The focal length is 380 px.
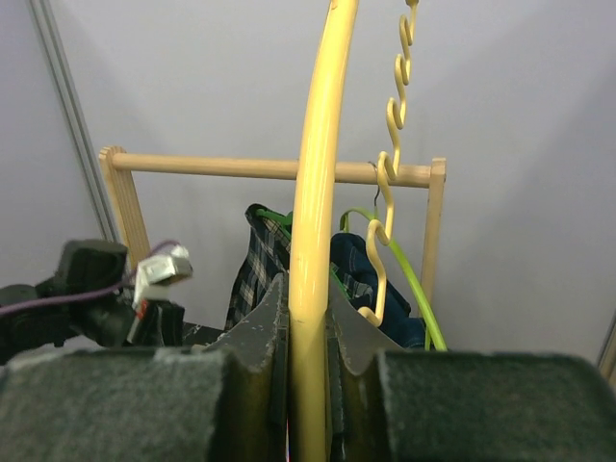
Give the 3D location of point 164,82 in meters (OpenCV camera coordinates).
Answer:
(-0.310, -0.321, 0.785)

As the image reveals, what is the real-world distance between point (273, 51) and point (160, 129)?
328mm

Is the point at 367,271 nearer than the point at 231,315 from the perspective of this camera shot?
Yes

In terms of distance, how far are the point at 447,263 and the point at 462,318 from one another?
0.455ft

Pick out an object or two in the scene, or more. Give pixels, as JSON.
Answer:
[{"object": "pale yellow hanger", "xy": [318, 144]}]

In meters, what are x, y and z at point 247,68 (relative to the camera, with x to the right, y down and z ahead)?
(-0.122, -0.317, 0.714)

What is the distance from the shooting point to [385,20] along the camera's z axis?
0.608 meters

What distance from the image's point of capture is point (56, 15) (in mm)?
800

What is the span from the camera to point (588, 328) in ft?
2.369

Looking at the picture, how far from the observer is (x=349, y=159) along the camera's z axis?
0.731 metres

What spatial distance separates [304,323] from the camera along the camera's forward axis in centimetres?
10.0

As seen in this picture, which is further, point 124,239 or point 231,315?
point 231,315

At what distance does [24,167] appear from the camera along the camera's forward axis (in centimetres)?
81.8

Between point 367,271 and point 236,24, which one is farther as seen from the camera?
point 236,24

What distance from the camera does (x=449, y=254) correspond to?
29.46 inches

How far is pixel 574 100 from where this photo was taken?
570 millimetres

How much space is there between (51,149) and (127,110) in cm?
20.8

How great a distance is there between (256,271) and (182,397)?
2.433 feet
